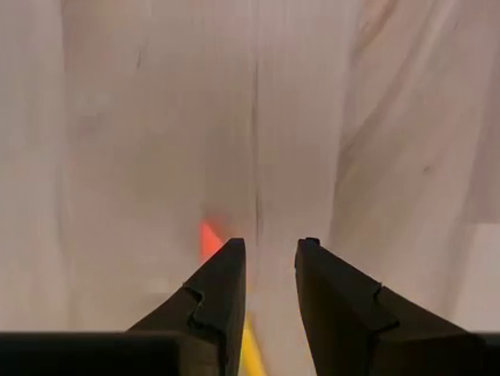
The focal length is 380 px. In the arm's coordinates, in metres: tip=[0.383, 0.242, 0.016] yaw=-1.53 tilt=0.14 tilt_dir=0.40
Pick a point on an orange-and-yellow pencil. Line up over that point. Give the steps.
Orange-and-yellow pencil: pixel (210, 239)
Where the gripper would land: (271, 227)
Offset right in the picture: about -0.022 m
Offset up in the picture: about -0.004 m
Picture right, in the arm's axes = (cos(yaw), sin(yaw)) = (cos(-1.53), sin(-1.53)) = (0.041, -0.999)
Picture up, in the arm's axes = (-sin(yaw), cos(yaw)) = (0.999, 0.041)
Move = offset right * picture right + offset up * picture up = -0.022 * (0.041, -0.999) + (-0.004) * (0.999, 0.041) = (-0.005, 0.022) m
Goal = tip + move = (0.383, 0.242) + (-0.005, 0.022) = (0.378, 0.264) m
Length of the move = sqrt((-0.005)^2 + 0.022^2) = 0.023 m
Lined up already (within 0.02 m)? 0.023 >= 0.02, so no
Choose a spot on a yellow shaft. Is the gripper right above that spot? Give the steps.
Yellow shaft: pixel (252, 354)
Where the gripper would land: (271, 227)
Offset right in the picture: about -0.006 m
Offset up in the picture: about -0.052 m
Picture right, in the arm's axes = (cos(yaw), sin(yaw)) = (cos(-1.53), sin(-1.53)) = (0.041, -0.999)
Picture up, in the arm's axes = (-sin(yaw), cos(yaw)) = (0.999, 0.041)
Move = offset right * picture right + offset up * picture up = -0.006 * (0.041, -0.999) + (-0.052) * (0.999, 0.041) = (-0.052, 0.004) m
Goal = tip + move = (0.383, 0.242) + (-0.052, 0.004) = (0.331, 0.246) m
Length of the move = sqrt((-0.052)^2 + 0.004^2) = 0.052 m
Lined up (within 0.02 m)? 0.052 >= 0.02, so no
